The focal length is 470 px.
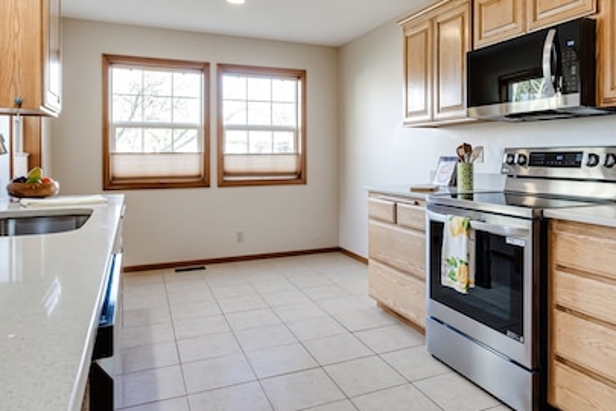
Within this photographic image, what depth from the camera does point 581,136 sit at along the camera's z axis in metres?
2.39

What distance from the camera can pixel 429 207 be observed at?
261cm

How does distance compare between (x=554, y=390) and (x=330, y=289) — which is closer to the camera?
(x=554, y=390)

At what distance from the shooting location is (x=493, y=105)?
8.32 ft

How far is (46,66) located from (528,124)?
2.62 metres

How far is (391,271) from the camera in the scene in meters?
3.21

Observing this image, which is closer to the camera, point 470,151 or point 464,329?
point 464,329

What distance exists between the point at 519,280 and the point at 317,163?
359 cm

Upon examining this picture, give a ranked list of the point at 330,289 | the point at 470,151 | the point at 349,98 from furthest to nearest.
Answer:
the point at 349,98 > the point at 330,289 > the point at 470,151

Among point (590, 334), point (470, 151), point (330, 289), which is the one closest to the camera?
point (590, 334)

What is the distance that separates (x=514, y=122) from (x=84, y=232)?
2451 millimetres

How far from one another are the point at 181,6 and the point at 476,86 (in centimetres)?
261

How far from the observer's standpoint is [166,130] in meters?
4.86

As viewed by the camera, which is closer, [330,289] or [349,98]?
[330,289]

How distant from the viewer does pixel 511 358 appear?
2.09m

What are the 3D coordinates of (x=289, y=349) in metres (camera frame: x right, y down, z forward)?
(-0.10, 0.85, 2.87)

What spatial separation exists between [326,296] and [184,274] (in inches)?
60.3

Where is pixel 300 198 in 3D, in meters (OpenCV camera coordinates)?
(-0.07, -0.09, 5.36)

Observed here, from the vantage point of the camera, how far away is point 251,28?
458 cm

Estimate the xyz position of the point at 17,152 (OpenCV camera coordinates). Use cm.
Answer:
(-206, -39, 350)

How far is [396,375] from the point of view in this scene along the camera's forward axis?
8.24 feet

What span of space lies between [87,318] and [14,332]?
3.8 inches

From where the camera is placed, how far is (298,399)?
7.56 ft
